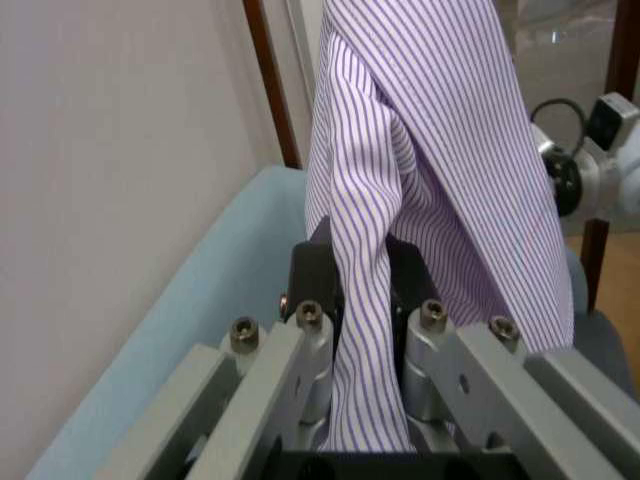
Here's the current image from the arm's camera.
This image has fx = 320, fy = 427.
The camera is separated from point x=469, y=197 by 142 mm.
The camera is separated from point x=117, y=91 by 508 mm.
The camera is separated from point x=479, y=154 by 143 mm.
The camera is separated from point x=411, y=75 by 128 mm.
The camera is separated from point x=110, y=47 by 498 mm.
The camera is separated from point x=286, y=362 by 76 mm.
